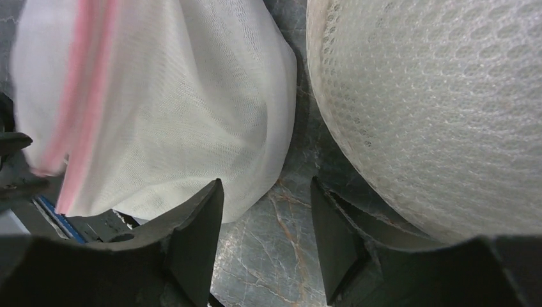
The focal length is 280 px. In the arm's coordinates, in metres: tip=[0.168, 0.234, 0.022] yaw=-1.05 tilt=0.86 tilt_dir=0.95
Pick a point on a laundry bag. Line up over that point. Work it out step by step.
Laundry bag: pixel (154, 80)
Where the gripper would land: (273, 182)
Gap right in the picture ≈ -0.055 m
Gap up in the picture ≈ 0.056 m
Picture right, in the arm's axes = (cos(yaw), sin(yaw)) = (cos(-1.05), sin(-1.05)) = (0.498, -0.867)
Picture up, in the arm's axes = (-sin(yaw), cos(yaw)) = (0.867, 0.498)
Move = gap right × picture right + gap up × picture up = -0.055 × (0.498, -0.867) + 0.056 × (0.867, 0.498) = (0.021, 0.076) m
New position = tip + move = (0.168, 0.234) + (0.021, 0.076) = (0.189, 0.310) m
Distance to move = √(0.021² + 0.076²) = 0.079 m
Lined up before moving (within 0.02 m)? 0.079 ≥ 0.02, so no
